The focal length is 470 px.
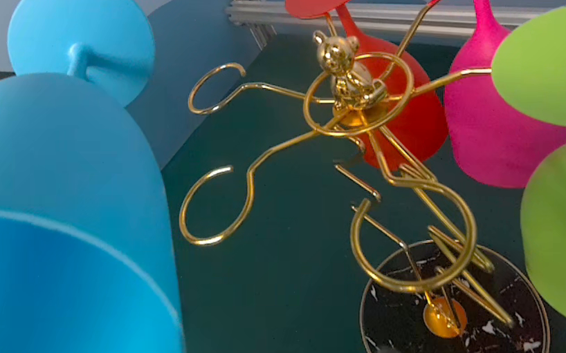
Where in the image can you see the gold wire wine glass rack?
(352, 112)

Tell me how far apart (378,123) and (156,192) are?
0.183 m

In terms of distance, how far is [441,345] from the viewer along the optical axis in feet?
1.564

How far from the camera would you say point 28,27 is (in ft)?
0.699

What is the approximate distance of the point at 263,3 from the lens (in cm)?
87.4

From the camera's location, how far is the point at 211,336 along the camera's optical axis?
0.593 metres

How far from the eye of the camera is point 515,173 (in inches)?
15.44

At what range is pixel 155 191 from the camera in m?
0.123

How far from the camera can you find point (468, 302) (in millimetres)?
492

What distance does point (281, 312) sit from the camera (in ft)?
1.887

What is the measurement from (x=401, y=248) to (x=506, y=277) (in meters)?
0.096

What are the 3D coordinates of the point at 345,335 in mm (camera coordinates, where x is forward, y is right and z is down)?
(532, 58, 150)

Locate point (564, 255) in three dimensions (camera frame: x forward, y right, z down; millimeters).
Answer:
(300, 149, 37)

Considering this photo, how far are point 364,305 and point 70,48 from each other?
0.401 m
